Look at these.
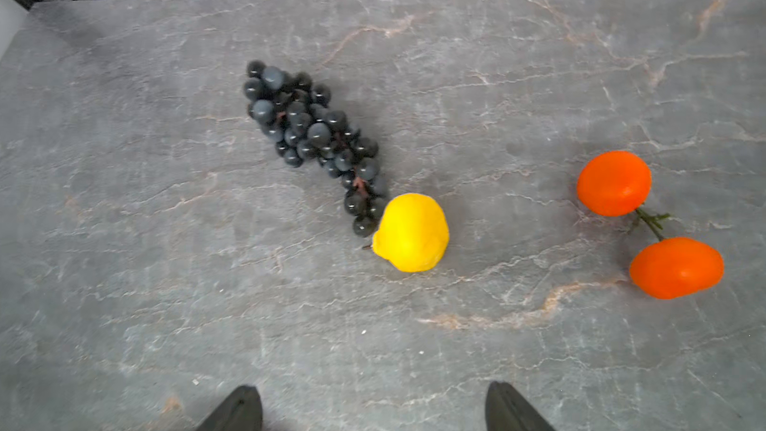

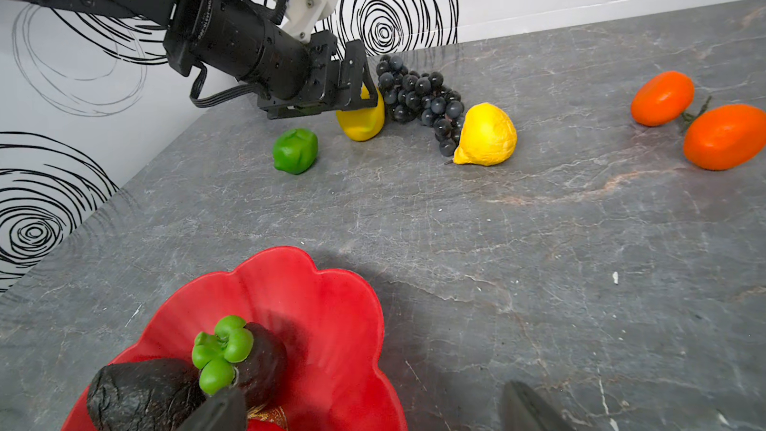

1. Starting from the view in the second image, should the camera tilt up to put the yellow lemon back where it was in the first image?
Yes
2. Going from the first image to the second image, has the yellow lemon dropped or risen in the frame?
Risen
